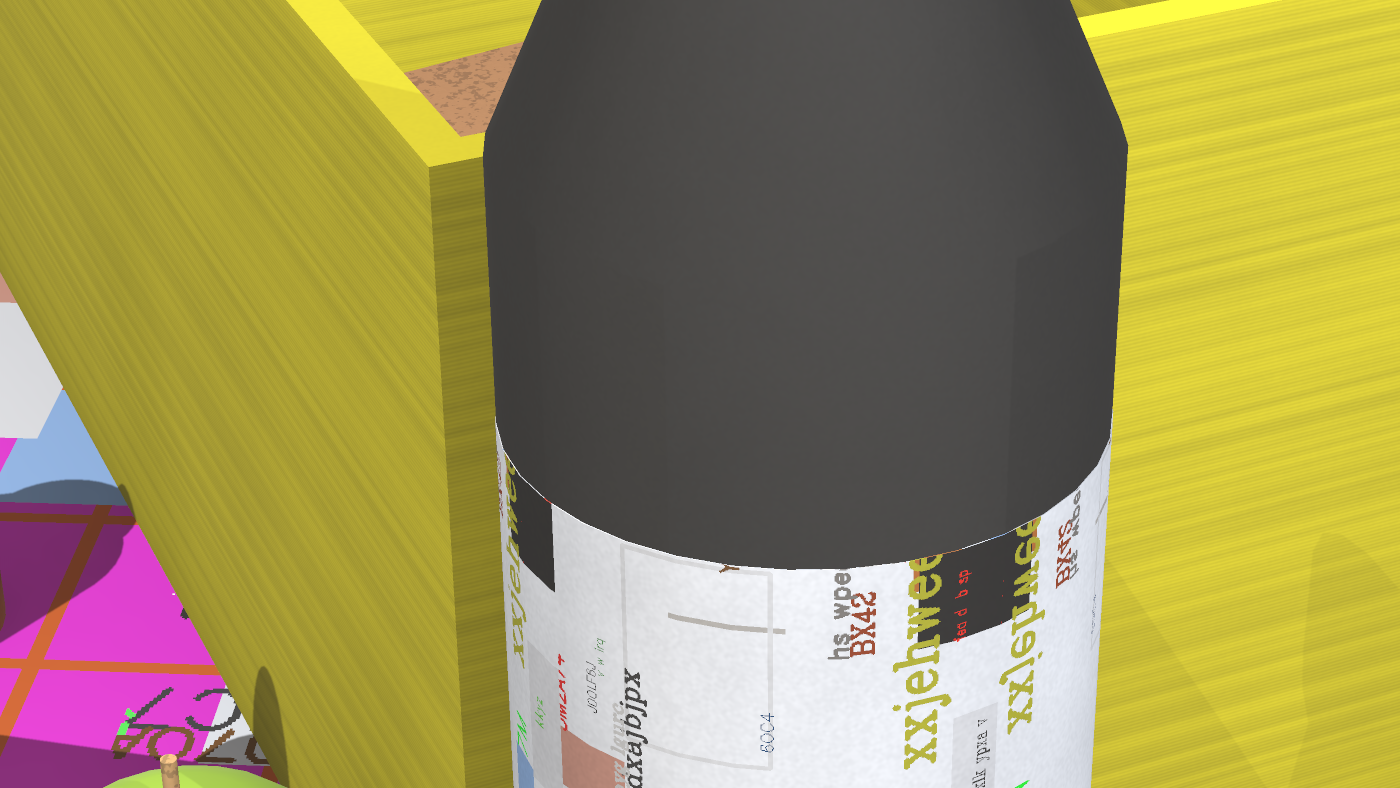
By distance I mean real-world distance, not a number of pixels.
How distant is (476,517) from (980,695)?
0.089 m

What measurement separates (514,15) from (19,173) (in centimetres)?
17.3

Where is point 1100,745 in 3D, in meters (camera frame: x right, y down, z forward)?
(0.063, 0.056, 0.509)

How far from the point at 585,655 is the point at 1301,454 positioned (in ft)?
0.518

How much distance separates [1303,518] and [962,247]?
172 millimetres

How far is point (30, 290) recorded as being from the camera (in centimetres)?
72.2

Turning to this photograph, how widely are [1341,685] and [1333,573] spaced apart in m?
0.023

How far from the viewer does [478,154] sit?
414 mm

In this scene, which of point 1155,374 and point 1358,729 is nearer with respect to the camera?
point 1155,374

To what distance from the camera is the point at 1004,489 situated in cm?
36.8

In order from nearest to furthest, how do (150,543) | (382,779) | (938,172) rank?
(938,172)
(382,779)
(150,543)

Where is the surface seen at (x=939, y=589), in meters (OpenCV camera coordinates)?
(0.028, 0.022, 0.369)

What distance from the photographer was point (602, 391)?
0.363 m

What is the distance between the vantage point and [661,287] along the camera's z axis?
1.152 ft

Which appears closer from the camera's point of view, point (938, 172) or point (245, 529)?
point (938, 172)

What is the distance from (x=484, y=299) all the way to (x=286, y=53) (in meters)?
0.064

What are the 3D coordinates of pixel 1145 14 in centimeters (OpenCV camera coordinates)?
(6.3, -5.3, 45.2)

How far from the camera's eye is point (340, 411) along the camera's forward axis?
0.481 metres

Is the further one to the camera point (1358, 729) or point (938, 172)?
point (1358, 729)

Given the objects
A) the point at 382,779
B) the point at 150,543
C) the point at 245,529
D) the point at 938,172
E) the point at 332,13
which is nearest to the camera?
the point at 938,172

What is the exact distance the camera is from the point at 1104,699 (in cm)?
50.4

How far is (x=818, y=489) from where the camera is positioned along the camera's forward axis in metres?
0.359

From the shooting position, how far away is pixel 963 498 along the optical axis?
365mm
